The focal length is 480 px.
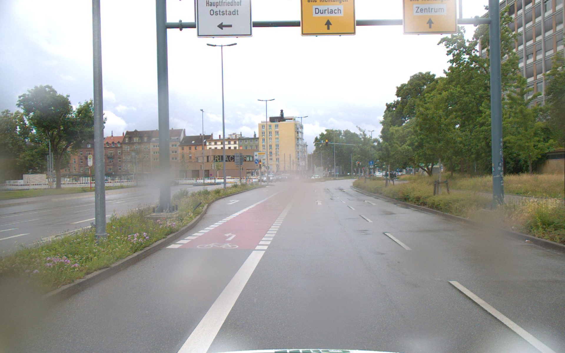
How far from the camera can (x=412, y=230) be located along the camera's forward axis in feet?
43.5

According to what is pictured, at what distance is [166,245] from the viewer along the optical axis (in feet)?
33.8

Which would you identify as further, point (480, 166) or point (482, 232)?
point (480, 166)

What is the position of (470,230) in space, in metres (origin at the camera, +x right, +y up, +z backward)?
(5.09, -1.50, -13.14)

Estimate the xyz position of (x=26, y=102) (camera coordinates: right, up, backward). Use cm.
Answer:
(-2795, 725, -5090)

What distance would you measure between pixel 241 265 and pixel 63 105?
4986cm

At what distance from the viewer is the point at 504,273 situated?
24.4ft

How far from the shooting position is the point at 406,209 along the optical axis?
21410mm

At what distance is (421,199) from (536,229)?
12082 mm

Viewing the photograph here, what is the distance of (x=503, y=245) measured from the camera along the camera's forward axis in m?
10.4

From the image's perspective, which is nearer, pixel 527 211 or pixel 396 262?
pixel 396 262

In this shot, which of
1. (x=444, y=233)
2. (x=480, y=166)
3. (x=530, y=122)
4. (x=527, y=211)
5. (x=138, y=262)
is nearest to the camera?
(x=138, y=262)

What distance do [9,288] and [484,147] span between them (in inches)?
1638

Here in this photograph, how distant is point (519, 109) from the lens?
34.4m

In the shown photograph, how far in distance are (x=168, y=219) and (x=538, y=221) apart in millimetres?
9434

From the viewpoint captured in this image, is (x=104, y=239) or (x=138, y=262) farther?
(x=104, y=239)

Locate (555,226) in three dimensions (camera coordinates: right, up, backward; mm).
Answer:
(6455, -1205, -11435)

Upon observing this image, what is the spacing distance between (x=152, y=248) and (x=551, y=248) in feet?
27.0

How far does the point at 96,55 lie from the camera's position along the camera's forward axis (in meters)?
9.72

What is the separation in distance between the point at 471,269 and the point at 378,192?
30168 mm

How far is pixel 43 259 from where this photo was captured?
26.4ft

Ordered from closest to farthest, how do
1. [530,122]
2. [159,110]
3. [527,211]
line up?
1. [527,211]
2. [159,110]
3. [530,122]

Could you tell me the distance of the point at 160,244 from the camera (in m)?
10.00
